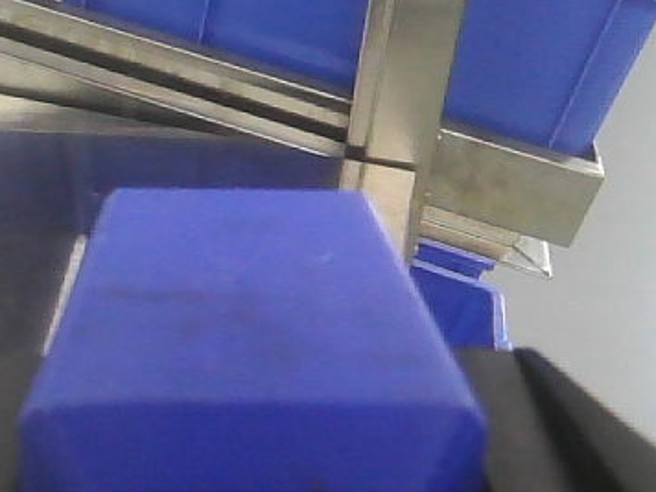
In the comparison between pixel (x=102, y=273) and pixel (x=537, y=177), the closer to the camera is pixel (x=102, y=273).
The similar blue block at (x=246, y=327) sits 8.8 centimeters from the camera.
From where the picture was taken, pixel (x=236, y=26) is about 69.7 centimeters away.
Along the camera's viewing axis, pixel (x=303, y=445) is 7.9 centimeters out.
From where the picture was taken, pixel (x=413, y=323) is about 9.1 centimeters away.
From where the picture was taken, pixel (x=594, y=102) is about 68.4 centimeters away.
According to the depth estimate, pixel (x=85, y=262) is 10.1 centimeters from the camera.
